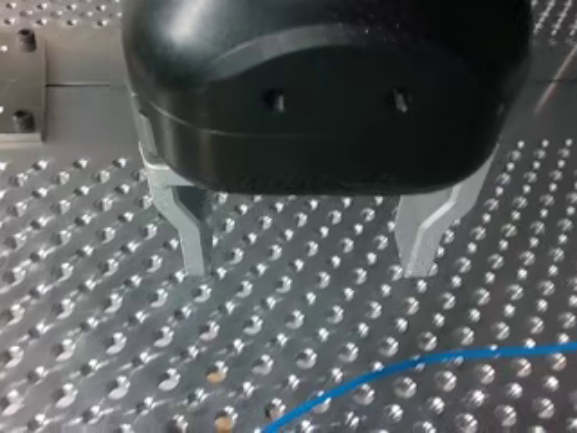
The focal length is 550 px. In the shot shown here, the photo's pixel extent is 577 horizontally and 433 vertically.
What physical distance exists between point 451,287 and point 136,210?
0.545ft

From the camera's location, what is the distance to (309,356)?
24.1cm

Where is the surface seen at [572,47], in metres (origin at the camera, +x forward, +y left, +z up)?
(0.484, -0.242, 0.144)

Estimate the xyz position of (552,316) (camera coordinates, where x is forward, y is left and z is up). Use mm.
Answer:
(282, -133, -51)

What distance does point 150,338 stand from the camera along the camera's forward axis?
0.233 metres

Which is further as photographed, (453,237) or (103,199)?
(453,237)

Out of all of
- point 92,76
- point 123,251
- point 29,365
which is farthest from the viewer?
point 92,76

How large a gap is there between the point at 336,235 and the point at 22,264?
154mm

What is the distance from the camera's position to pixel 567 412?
0.247 metres

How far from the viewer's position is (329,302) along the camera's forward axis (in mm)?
263

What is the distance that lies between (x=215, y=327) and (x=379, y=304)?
8.1 centimetres

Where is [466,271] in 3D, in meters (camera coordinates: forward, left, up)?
(0.292, -0.093, -0.029)

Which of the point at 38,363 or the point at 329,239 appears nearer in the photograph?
the point at 38,363

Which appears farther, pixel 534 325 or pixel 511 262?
pixel 511 262

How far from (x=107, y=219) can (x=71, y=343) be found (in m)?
0.070

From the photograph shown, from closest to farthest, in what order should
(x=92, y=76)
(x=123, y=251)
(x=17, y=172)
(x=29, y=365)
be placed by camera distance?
1. (x=29, y=365)
2. (x=123, y=251)
3. (x=17, y=172)
4. (x=92, y=76)

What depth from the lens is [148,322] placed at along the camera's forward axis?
23.8 centimetres

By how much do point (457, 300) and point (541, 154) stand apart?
15.2 cm

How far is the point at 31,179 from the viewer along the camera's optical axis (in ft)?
0.914

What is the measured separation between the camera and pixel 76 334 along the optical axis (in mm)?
228

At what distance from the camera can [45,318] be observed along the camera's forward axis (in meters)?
0.230

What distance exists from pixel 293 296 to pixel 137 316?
0.073 meters

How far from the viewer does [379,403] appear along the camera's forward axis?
23.3 centimetres
